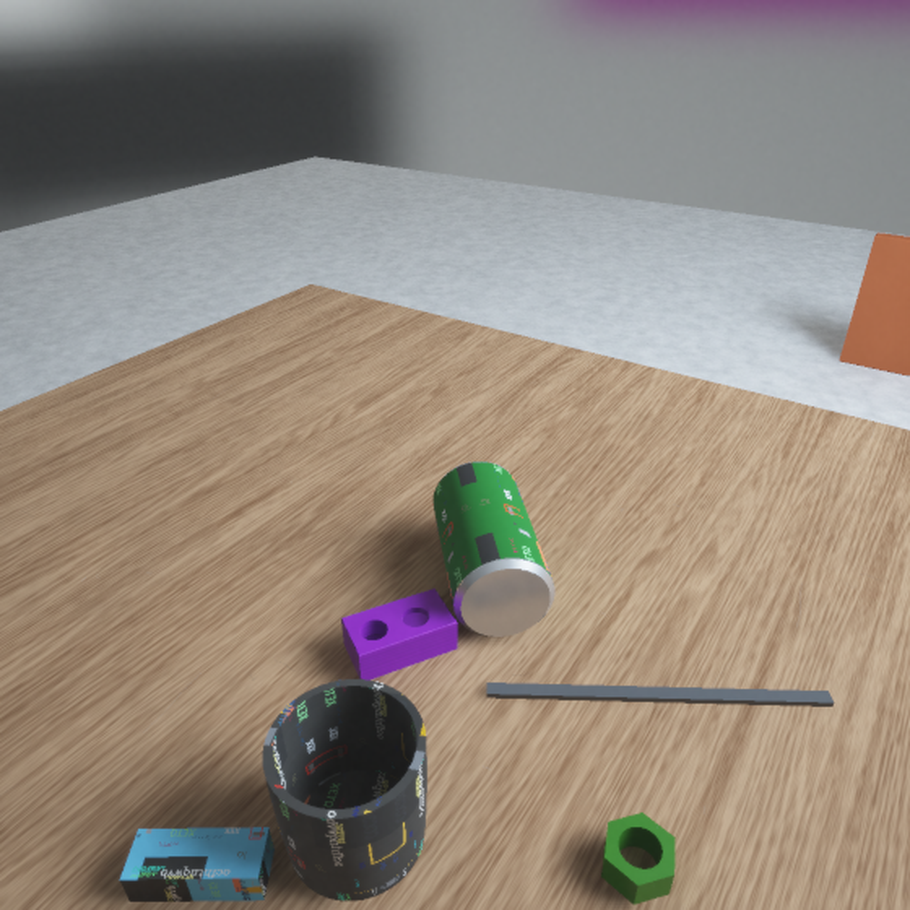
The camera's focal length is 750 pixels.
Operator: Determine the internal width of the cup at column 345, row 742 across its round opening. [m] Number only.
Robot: 0.066
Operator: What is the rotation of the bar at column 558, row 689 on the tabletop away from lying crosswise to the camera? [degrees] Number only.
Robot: 2
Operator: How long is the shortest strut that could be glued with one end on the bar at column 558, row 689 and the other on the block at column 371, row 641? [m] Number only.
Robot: 0.036
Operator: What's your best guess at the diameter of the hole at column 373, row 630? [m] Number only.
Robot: 0.018
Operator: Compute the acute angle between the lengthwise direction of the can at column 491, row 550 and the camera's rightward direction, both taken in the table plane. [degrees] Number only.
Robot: 82
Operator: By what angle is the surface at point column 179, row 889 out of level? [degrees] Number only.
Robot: 90
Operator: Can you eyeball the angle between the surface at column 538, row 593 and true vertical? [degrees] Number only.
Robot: 0
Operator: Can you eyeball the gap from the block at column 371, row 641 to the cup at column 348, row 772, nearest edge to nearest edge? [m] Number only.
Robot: 0.060
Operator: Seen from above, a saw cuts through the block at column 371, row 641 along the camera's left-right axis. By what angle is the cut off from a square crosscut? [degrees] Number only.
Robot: 65
